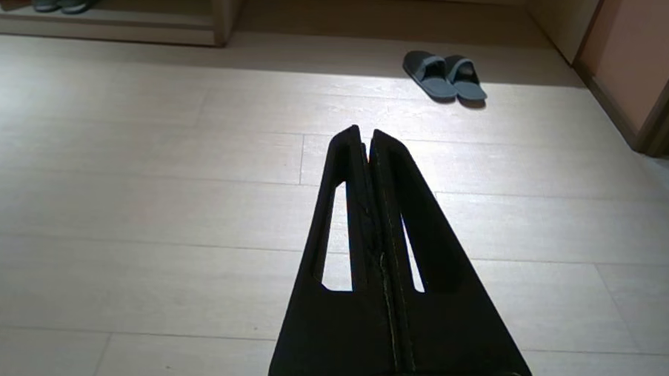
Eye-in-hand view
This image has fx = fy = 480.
### How far into the scene is the surface at x=21, y=40, counting from the camera?
1: 0.69 metres
2: 1.50 metres
3: 3.25 metres
4: 7.04 metres
2

### Estimate the distance between the camera and the surface at x=624, y=18.
1: 0.37 metres
2: 0.71 metres
3: 1.35 metres
3

### Compute the depth of the surface at x=553, y=103 in camera coordinates.
1: 6.86 metres
2: 0.66 metres
3: 1.44 metres
4: 3.14 metres
3

### What's the distance to the surface at x=358, y=50 from the camera position?
1: 1.59 metres
2: 0.48 metres
3: 2.92 metres
4: 0.87 metres
1

### From where this photo was taken, how far away is the surface at x=647, y=371?
1: 0.41 metres
2: 0.81 metres
2

